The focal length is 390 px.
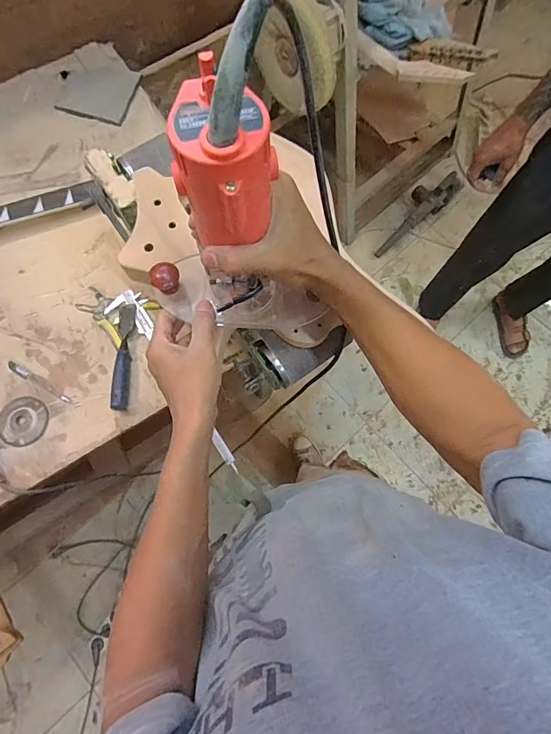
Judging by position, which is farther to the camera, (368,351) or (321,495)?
(321,495)

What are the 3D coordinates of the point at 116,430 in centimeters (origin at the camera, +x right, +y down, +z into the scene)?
(-28.7, 11.4, 70.9)

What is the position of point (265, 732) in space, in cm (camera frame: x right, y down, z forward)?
(-0.5, 18.7, 20.1)

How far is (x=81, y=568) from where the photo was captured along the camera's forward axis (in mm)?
1294

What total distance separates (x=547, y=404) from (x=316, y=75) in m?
1.318

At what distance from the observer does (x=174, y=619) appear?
33.3cm

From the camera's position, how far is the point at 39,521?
123.6cm

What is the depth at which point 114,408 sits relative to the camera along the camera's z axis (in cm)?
69.3

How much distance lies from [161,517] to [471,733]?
26.9 centimetres

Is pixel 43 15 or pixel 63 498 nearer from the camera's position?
pixel 43 15

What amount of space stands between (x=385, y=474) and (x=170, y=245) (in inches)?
45.72

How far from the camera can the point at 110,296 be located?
78.9cm

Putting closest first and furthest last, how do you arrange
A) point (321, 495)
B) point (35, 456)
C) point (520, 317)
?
point (321, 495), point (35, 456), point (520, 317)

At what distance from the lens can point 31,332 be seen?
760 millimetres

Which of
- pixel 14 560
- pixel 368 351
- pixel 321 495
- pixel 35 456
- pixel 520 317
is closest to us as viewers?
pixel 368 351

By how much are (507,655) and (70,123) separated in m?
1.131

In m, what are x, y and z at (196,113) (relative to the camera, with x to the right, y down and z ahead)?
(-0.050, -0.159, 0.247)

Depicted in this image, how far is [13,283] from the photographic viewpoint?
78.4 cm

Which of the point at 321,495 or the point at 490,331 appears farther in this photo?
the point at 490,331

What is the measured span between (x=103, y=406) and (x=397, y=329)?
1.866 feet

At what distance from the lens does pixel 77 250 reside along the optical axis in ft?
2.616

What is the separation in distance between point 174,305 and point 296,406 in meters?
1.009

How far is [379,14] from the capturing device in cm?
104.0
